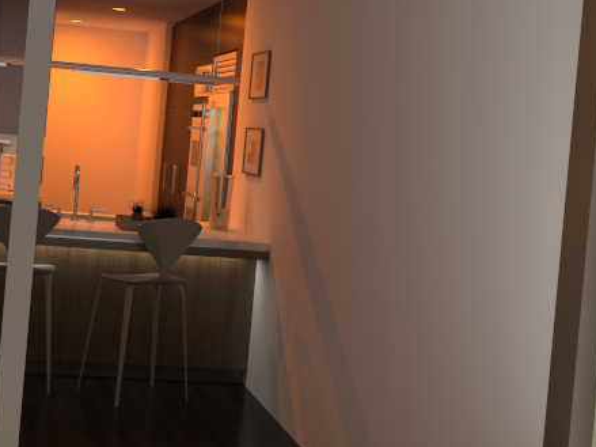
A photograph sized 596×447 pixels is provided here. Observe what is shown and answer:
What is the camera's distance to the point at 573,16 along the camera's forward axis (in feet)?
11.7

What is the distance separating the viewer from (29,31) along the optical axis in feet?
9.48

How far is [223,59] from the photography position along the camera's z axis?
9185 mm

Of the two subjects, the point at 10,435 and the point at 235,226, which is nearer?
the point at 10,435

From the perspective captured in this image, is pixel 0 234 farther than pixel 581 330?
Yes

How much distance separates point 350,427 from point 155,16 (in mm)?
6947

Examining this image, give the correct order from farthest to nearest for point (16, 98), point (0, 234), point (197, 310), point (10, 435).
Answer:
1. point (16, 98)
2. point (197, 310)
3. point (0, 234)
4. point (10, 435)

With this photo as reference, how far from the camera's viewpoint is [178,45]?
11.5 meters

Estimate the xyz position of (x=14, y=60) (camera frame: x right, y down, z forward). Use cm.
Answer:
(-172, -98, 715)

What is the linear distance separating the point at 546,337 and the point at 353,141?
7.09ft

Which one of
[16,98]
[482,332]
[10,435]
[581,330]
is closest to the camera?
[10,435]

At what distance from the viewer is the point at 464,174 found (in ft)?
14.1

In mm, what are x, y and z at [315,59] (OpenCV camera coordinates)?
(93, -871, 6362)

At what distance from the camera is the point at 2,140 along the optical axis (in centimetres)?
979

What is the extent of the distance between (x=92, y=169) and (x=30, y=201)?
35.3 feet

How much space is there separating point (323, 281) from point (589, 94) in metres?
2.79

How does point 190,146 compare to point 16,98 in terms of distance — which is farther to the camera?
point 190,146

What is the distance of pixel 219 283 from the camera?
7.34 m

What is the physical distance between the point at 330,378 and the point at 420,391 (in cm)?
118

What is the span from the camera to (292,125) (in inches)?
266

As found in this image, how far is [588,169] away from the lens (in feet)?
10.8

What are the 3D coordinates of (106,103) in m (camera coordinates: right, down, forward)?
(-2.17, -1.35, 13.50)

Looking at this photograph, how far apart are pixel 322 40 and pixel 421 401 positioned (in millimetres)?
2360
